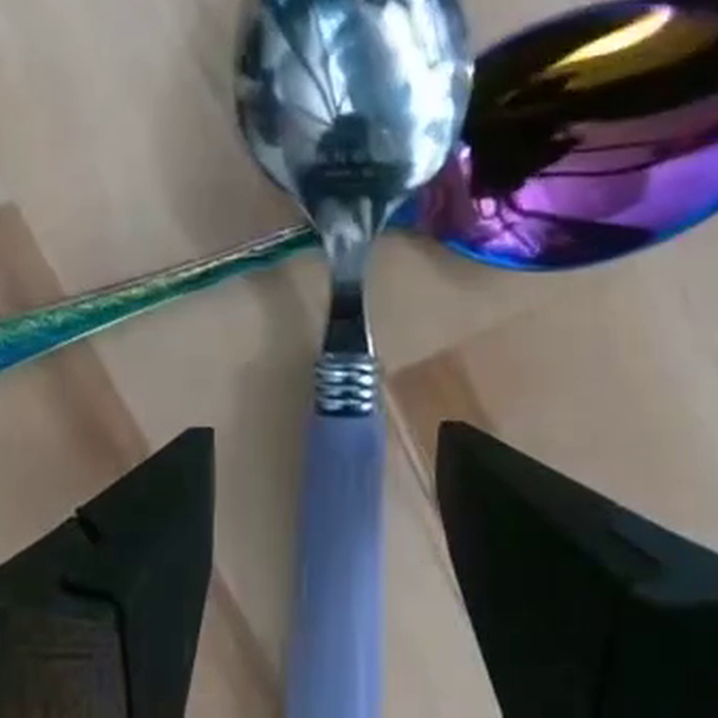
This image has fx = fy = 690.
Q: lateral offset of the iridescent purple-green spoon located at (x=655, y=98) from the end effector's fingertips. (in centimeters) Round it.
Looks like 4 centimeters right.

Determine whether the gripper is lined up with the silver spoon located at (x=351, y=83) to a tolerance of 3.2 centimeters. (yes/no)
No

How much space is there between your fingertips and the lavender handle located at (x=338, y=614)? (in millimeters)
That's about 29 millimeters.

